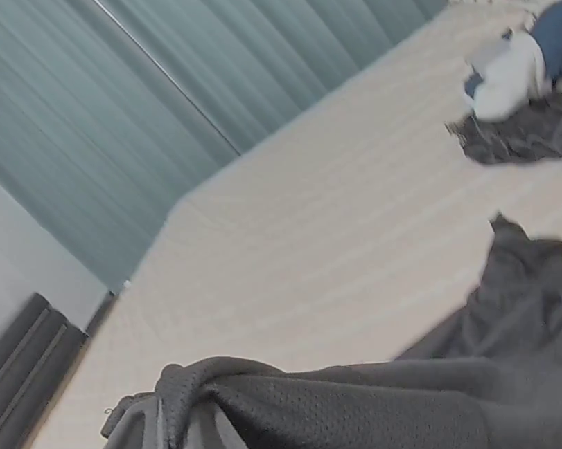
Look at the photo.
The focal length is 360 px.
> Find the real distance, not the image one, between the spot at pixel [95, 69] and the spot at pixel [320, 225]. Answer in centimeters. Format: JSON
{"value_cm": 169.9}
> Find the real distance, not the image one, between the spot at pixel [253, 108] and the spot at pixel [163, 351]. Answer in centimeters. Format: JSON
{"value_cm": 142.9}
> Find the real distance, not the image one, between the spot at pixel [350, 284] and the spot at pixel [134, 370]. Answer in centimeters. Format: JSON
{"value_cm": 56.0}
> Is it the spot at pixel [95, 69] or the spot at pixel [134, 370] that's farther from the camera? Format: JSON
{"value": "spot at pixel [95, 69]"}
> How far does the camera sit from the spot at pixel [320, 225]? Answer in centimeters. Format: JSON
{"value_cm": 80.3}
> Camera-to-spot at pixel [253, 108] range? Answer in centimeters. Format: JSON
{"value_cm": 187.3}
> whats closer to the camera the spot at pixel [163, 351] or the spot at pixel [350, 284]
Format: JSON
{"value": "spot at pixel [350, 284]"}
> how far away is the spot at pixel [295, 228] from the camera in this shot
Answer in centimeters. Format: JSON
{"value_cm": 86.8}
